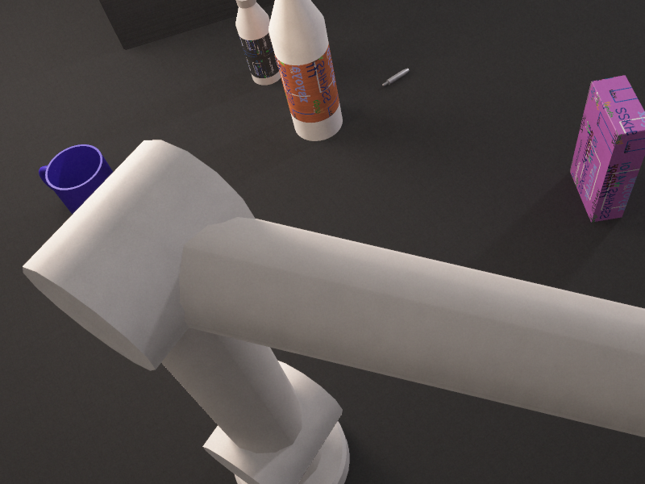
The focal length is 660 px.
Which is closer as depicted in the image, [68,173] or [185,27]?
[68,173]

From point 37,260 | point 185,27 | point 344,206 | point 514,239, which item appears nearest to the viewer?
point 37,260

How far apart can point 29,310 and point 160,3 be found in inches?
22.93

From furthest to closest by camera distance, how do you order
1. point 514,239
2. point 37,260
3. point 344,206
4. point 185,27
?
1. point 185,27
2. point 344,206
3. point 514,239
4. point 37,260

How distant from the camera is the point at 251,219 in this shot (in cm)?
39.9

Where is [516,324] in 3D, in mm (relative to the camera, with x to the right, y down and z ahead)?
(106, 45, 362)

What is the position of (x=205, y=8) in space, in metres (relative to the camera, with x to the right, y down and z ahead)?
(-0.210, -0.421, 1.190)

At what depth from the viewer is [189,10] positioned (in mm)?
1184

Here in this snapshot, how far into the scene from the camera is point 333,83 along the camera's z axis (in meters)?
0.949

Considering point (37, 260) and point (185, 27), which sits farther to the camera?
point (185, 27)

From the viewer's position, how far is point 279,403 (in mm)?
558

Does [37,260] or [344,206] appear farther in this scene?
[344,206]

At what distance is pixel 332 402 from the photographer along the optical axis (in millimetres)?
640

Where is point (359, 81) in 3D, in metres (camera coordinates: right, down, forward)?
(0.060, -0.261, 1.071)

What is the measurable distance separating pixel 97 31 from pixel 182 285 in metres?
1.045

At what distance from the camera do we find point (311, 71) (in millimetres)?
901

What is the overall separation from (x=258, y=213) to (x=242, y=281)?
0.588 metres

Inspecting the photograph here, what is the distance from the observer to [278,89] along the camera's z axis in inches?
42.93

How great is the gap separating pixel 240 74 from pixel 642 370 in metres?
0.902

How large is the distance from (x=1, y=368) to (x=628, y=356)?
0.789 meters

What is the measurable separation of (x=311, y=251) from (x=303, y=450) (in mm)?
309

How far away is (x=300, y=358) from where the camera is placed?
0.812 meters

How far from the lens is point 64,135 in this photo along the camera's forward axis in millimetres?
1109
